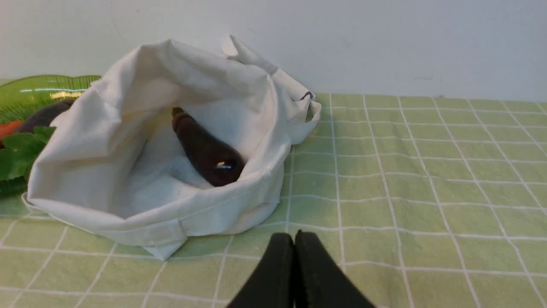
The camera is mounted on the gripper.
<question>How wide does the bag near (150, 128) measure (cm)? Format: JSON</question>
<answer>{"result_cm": 18.5}</answer>
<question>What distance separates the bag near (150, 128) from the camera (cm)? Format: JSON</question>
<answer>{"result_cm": 41.5}</answer>
